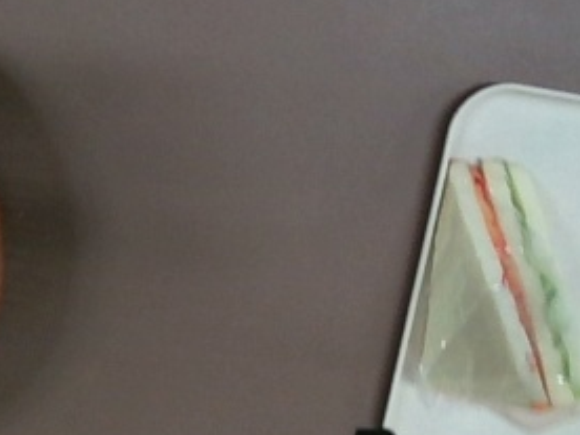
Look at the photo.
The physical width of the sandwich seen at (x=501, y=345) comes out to 79 mm.
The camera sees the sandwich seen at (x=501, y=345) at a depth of 503 mm.
